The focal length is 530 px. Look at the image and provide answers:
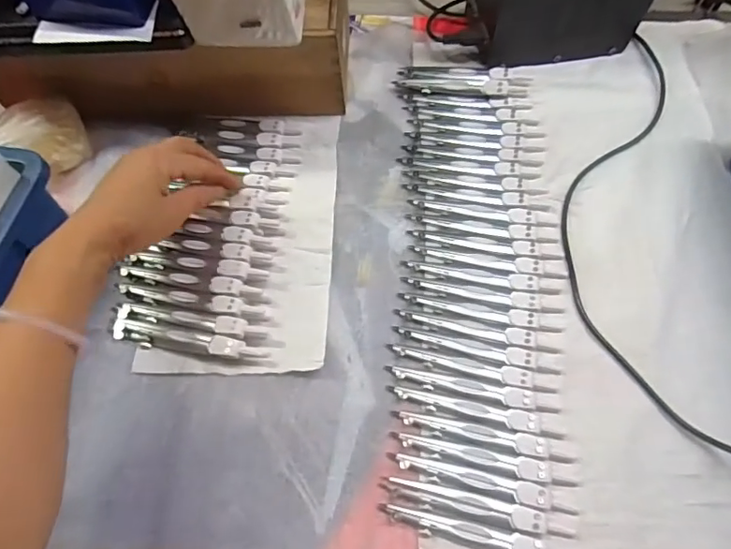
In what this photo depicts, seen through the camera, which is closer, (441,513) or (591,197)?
(441,513)

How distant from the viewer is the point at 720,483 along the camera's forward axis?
35.8 centimetres

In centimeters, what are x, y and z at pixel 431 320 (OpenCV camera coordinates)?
(5.4, 3.7, 42.6)

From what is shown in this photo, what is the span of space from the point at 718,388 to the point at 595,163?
0.214 metres

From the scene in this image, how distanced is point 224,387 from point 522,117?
371 millimetres

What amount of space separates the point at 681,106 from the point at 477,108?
19.7 cm

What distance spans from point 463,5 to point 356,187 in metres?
0.265

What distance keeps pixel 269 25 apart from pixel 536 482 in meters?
0.393

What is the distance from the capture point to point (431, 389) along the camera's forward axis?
1.320 feet

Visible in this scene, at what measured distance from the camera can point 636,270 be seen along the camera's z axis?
1.422 ft

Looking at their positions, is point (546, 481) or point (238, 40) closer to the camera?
point (546, 481)

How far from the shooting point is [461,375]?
405 millimetres

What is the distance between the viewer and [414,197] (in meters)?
0.479

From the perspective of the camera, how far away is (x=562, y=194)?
1.538ft

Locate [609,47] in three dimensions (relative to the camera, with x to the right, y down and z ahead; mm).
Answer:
(258, -240, 541)

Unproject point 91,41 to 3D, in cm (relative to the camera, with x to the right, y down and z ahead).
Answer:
(-21.4, -18.2, 41.3)

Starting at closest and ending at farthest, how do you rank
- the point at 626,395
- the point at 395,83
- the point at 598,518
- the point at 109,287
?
the point at 598,518 → the point at 626,395 → the point at 109,287 → the point at 395,83

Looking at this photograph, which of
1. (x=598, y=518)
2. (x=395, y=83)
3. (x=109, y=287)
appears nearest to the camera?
(x=598, y=518)

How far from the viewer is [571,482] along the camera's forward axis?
36.6 centimetres

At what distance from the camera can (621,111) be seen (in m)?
0.501

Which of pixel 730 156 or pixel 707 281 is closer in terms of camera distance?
pixel 707 281

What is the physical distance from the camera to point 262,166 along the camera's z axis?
49.4 cm

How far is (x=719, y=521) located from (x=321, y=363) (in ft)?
0.966
